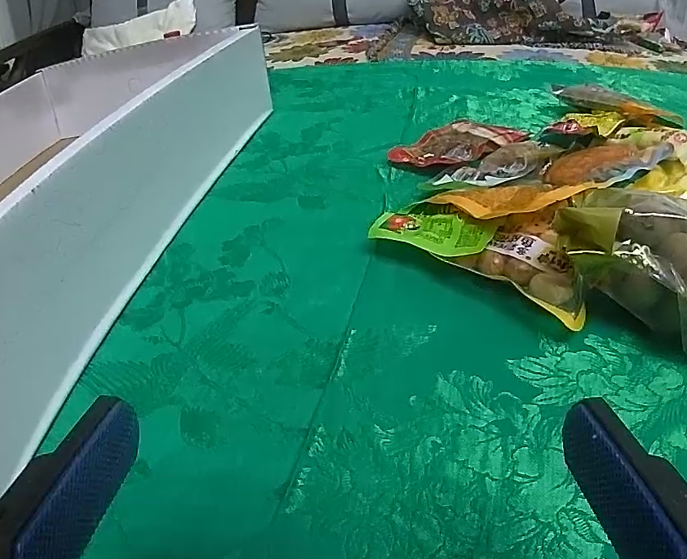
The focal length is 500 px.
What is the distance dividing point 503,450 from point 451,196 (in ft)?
0.52

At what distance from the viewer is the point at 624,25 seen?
100.7cm

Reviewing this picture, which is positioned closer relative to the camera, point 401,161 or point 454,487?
point 454,487

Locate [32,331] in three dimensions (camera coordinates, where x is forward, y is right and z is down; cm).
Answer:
(21.9, -15.7, 2.8)

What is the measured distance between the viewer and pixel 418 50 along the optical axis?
986mm

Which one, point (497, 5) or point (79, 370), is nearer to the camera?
point (79, 370)

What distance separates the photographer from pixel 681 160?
11.65 inches

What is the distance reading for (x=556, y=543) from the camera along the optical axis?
0.15 m

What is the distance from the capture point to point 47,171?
0.757 ft

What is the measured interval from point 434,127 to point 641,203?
0.28m

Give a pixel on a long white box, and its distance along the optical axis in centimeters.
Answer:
(32, 250), 21.9 centimeters

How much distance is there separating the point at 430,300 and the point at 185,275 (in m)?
0.15

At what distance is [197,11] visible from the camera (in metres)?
1.33

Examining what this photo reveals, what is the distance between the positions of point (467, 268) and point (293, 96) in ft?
1.34

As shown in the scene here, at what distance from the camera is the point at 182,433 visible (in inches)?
8.36

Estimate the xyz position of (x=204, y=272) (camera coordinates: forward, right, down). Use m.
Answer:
(0.312, -0.088, -0.004)

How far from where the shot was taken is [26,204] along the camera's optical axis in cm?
21.2

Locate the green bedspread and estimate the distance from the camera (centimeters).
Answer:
(342,471), 18.9 centimeters

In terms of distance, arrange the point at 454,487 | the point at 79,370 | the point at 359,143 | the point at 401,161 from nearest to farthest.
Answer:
the point at 454,487 → the point at 79,370 → the point at 401,161 → the point at 359,143
